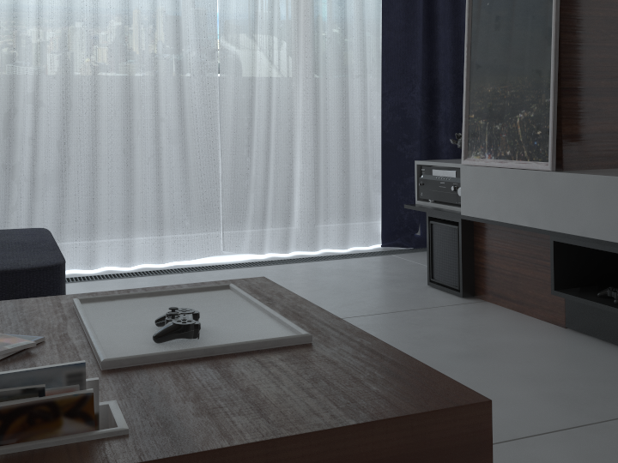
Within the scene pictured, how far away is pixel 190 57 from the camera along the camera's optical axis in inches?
143

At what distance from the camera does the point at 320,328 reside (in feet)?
4.00

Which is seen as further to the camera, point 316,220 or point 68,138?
point 316,220

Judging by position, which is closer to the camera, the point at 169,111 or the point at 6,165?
the point at 6,165

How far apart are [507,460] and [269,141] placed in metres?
2.48

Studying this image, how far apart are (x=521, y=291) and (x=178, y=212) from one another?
67.6 inches

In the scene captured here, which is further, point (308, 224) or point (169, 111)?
point (308, 224)

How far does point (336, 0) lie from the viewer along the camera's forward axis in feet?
12.6

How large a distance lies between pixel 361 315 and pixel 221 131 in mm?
1407

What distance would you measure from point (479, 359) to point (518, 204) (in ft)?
2.05

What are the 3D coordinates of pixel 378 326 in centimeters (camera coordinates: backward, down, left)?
(-256, 31, -23)

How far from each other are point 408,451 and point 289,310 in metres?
0.50

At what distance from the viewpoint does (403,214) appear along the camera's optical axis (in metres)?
4.14

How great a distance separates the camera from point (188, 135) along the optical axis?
3.64 meters

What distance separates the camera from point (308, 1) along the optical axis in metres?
3.81

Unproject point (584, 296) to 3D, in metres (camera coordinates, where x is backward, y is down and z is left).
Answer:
(-2.36, 0.19, -0.83)

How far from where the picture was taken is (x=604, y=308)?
88.7 inches

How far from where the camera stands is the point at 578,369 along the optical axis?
82.5 inches

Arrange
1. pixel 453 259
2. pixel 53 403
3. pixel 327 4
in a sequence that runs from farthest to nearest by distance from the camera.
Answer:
pixel 327 4 → pixel 453 259 → pixel 53 403

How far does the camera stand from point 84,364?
2.76ft

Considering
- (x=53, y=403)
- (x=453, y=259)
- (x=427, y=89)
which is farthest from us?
(x=427, y=89)

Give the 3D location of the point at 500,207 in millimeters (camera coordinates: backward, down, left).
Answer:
(-2657, -84, -666)

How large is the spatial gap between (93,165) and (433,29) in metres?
1.96
